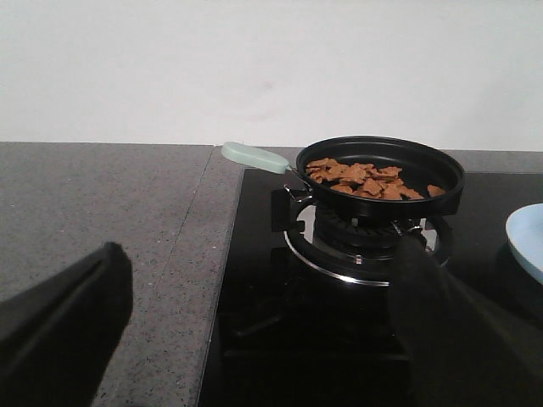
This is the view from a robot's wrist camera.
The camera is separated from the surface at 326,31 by 629 mm.
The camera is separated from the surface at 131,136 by 714 mm.
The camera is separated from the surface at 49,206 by 526 mm.
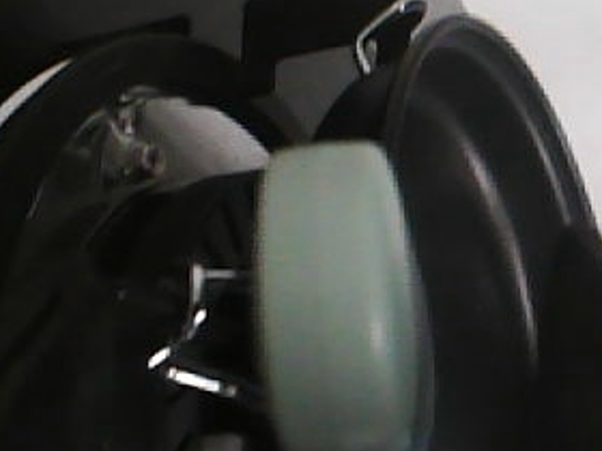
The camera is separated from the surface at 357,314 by 106 mm.
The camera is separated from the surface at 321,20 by 269 mm.
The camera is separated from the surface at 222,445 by 226 mm.
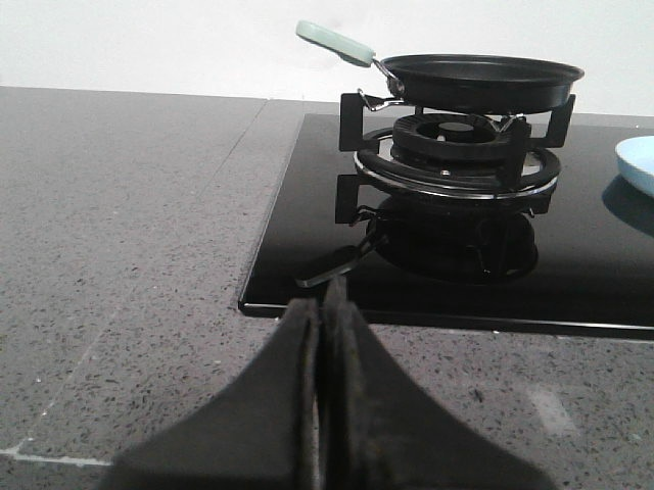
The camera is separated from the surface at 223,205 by 373 mm.
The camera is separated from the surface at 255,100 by 701 mm.
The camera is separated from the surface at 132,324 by 241 mm.
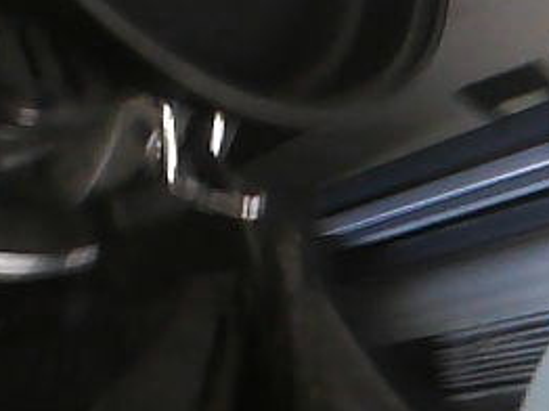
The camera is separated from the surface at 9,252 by 251 mm.
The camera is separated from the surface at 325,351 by 100 mm.
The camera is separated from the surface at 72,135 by 264 mm.
